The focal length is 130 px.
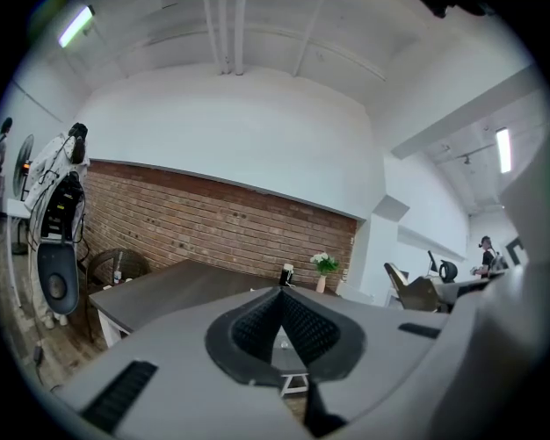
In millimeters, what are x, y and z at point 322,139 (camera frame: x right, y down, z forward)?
(431, -751, 1075)

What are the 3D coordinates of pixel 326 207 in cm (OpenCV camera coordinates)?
(42.3, -10.2, 104.3)

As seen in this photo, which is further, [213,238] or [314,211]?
[314,211]

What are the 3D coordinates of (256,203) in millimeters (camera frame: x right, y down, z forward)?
(-148, -137, 1075)

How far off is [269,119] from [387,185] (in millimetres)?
1176

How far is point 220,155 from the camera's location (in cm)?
93.1

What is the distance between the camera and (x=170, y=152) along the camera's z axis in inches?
34.50

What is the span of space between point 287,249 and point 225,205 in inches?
24.55

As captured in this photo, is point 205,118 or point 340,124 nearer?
point 205,118

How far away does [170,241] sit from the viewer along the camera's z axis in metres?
0.940

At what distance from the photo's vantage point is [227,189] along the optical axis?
3.451 ft

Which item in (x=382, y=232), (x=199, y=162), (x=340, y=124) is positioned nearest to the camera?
(x=199, y=162)

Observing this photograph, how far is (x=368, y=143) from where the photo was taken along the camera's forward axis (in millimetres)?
1174

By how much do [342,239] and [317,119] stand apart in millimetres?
1215

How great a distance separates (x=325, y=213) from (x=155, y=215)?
1.513 metres

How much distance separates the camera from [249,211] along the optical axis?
1.060m

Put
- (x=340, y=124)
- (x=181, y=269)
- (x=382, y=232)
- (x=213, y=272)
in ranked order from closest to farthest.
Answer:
(x=181, y=269) → (x=213, y=272) → (x=382, y=232) → (x=340, y=124)

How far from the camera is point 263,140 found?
3.246 ft

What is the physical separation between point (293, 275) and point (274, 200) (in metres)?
0.650

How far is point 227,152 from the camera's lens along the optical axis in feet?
3.086

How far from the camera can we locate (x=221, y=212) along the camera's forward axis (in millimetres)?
1027

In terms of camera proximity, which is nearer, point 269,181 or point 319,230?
point 269,181

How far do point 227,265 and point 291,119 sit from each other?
1408mm
